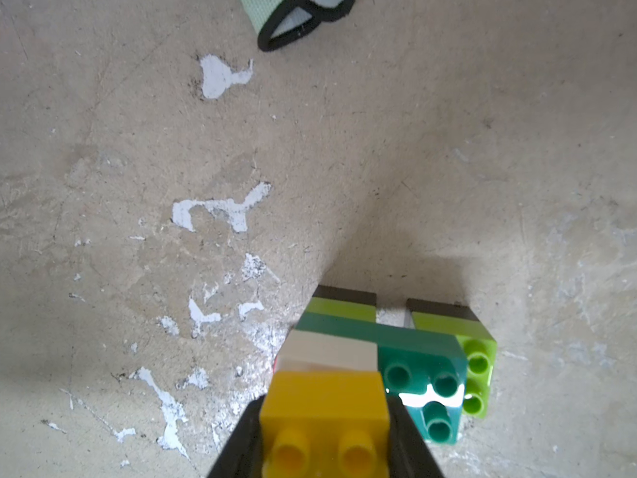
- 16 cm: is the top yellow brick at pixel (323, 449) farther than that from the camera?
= No.
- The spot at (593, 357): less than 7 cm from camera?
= No.
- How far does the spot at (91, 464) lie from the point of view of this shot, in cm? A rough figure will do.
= 22
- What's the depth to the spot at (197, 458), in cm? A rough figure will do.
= 21
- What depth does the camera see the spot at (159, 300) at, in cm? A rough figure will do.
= 20
